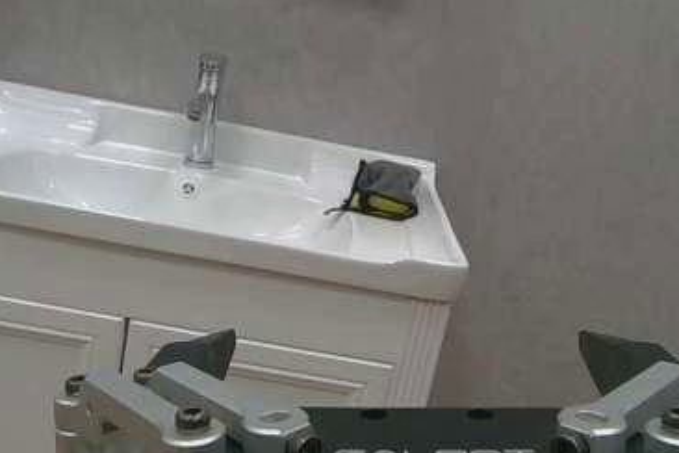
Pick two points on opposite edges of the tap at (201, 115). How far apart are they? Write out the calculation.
Physical span ≈ 19.1 cm
Edge pixels: (194, 166), (210, 54)
Span in the image = √((210 - 194)² + (166 - 54)²) = 113 px
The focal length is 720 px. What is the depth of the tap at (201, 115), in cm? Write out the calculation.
Depth = focal length × physical span / span in the image = 720 × 19.1 / 113 = 121.7 cm
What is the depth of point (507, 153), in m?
1.313
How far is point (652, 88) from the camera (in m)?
1.297
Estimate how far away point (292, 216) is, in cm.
118.4
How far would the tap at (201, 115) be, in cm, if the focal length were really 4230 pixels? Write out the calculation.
Depth = focal length × physical span / span in the image = 4230 × 19.1 / 113 = 715.0 cm
